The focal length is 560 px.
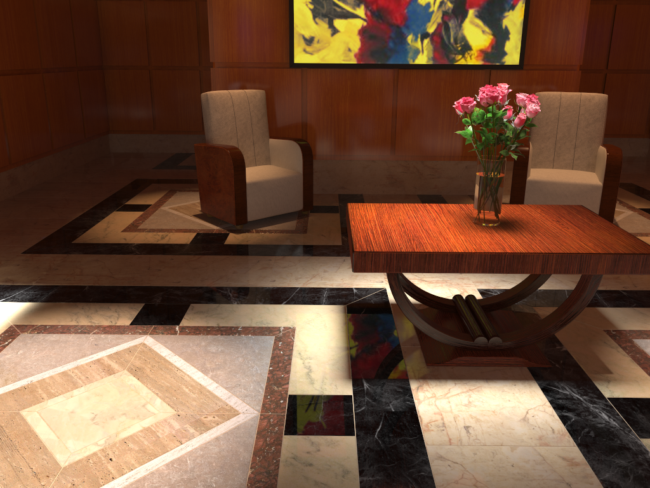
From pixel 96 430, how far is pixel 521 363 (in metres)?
1.65

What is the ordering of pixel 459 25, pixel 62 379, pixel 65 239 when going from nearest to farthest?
1. pixel 62 379
2. pixel 65 239
3. pixel 459 25

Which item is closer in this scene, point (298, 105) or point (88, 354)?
point (88, 354)

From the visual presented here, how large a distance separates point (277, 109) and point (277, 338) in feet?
9.43

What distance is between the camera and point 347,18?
4.70 meters

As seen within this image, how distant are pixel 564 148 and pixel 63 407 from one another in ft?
13.0

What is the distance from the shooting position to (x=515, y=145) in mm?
2293

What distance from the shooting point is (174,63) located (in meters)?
6.98

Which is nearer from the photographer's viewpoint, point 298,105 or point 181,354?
point 181,354

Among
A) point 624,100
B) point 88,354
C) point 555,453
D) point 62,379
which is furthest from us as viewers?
point 624,100

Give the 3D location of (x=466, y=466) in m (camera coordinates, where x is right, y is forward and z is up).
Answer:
(0.45, 1.77, -0.77)

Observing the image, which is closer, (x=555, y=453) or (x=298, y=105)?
(x=555, y=453)

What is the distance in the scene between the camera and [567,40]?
4.80m

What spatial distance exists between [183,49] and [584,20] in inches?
178

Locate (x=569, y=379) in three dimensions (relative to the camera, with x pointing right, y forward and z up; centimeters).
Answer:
(98, 225, -63)

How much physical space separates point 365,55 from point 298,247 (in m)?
1.96

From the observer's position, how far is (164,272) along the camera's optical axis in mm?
3321

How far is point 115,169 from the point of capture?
6235mm

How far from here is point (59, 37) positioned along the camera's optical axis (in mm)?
5846

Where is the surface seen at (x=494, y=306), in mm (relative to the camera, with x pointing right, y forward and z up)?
(816, 2702, -408)

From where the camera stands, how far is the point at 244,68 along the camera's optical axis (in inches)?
192

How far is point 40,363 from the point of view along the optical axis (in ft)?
7.65

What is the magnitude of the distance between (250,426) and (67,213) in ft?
10.7
